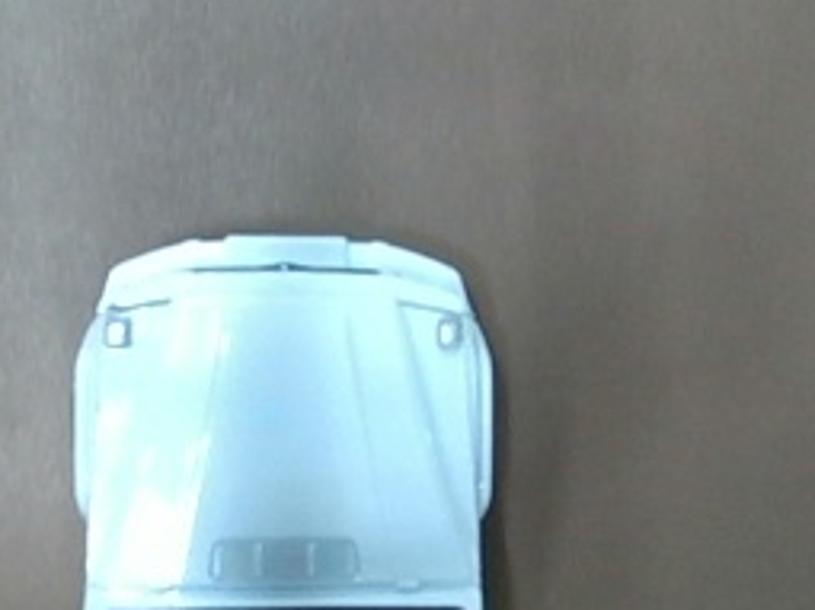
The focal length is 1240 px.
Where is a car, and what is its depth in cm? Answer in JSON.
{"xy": [282, 394], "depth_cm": 14.5}
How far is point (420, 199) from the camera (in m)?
0.170
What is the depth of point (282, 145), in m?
0.169
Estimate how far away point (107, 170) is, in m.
0.169
